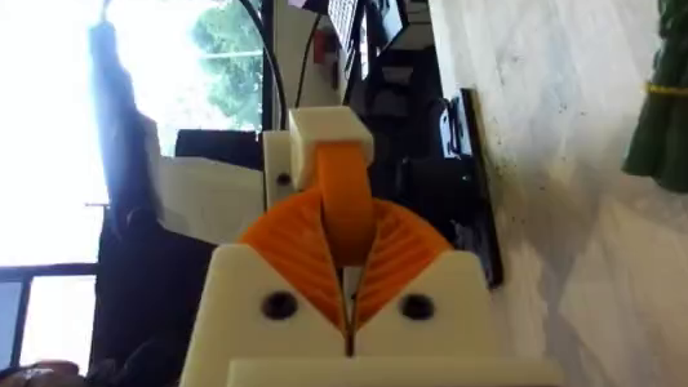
Operator: For this image, determine the depth of the spot at (74, 188).
Robot: 233.9 centimetres, roughly.
Operator: Tell me the distance from the viewpoint to the dark-green vegetable @ (679, 88).
Robot: I'd say 20.4 centimetres.
Operator: i need the depth for the spot at (671, 3)
Robot: The camera is 19.4 centimetres from the spot at (671, 3).
Operator: Is the spot at (567, 63) nearer than 20 centimetres to the camera or not? Answer yes or no.
Robot: No.
Operator: Compare the depth of the spot at (637, 332) and the spot at (248, 146); which is closer to the camera?
Robot: The spot at (637, 332) is closer to the camera.
